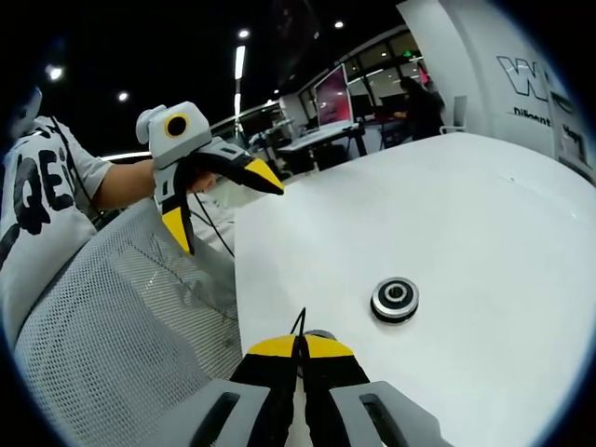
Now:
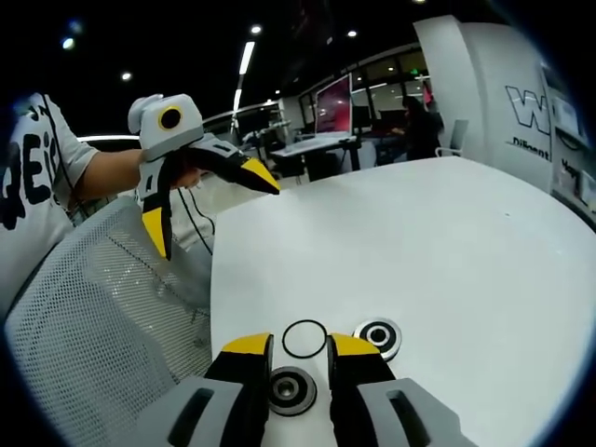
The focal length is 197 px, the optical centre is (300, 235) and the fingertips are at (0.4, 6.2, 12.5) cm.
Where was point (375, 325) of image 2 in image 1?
[392, 283]
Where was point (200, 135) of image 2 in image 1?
[208, 139]
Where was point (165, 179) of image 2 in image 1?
[180, 182]
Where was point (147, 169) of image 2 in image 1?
[161, 176]
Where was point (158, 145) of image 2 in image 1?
[168, 153]
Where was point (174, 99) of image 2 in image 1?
[178, 107]
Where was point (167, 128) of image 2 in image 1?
[174, 135]
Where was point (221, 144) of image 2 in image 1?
[228, 147]
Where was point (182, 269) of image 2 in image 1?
[207, 261]
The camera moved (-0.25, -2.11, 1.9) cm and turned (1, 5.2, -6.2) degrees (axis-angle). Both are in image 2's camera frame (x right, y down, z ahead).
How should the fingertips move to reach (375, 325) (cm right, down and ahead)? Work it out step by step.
Match in image 1: (392, 283)
Lens distortion: too large to triangulate
Depth by eye: about 14.6 cm
Right of the camera: about 6.4 cm
Down from the camera: about 7.6 cm
Offset = (right, down, depth) - fingertips = (6.4, 7.6, 14.6) - (0.4, 6.2, 12.5) = (6.0, 1.4, 2.1) cm
Between the fingers? no
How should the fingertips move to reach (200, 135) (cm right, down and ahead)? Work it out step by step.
Match in image 1: (208, 139)
Lens distortion: too large to triangulate
Depth by eye: about 19.5 cm
Right of the camera: about -12.1 cm
Down from the camera: about -12.2 cm
Offset = (right, down, depth) - fingertips = (-12.1, -12.2, 19.5) - (0.4, 6.2, 12.5) = (-12.5, -18.4, 7.0) cm
Between the fingers? no
